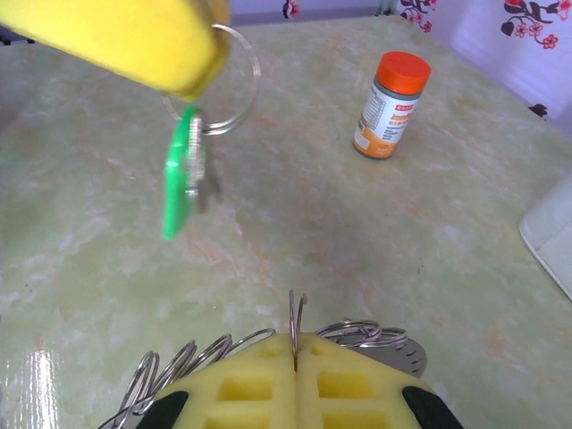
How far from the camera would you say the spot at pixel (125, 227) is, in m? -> 0.312 metres
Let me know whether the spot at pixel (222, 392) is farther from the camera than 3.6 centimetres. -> yep
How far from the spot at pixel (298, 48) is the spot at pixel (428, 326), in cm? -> 46.8 centimetres
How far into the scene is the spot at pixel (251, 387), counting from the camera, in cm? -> 7.2 centimetres
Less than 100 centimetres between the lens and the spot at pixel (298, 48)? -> yep
